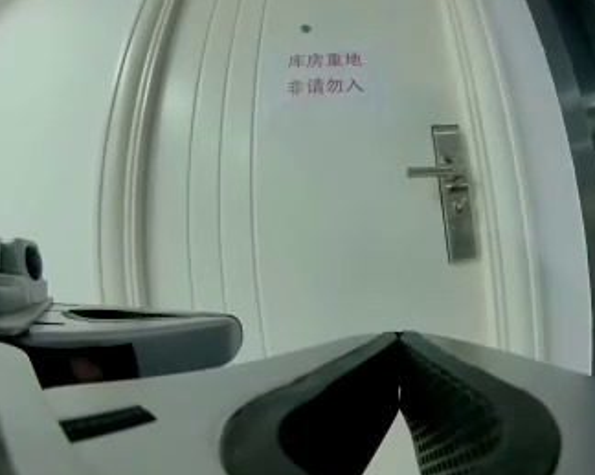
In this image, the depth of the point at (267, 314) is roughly 64.4 cm.
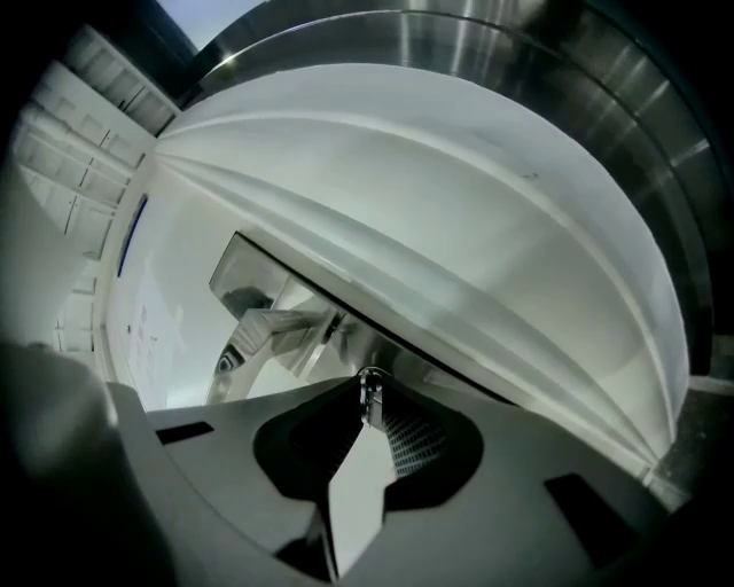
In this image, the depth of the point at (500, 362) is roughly 9.1 cm.
